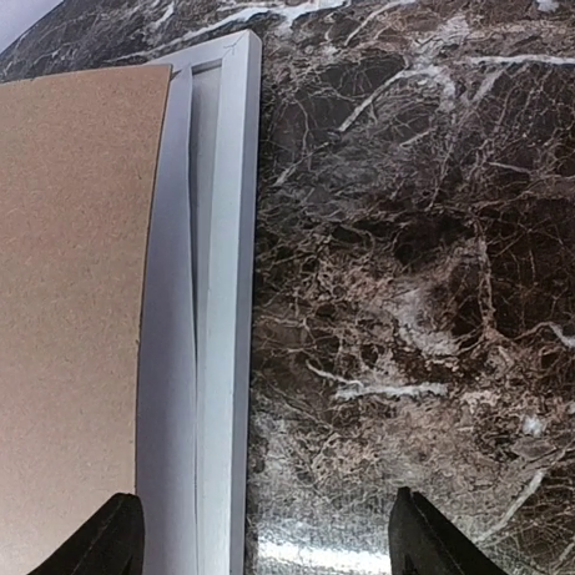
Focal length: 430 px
1. my fingertips and the cardboard at column 15, row 186: how far apart in cm?
16.6 cm
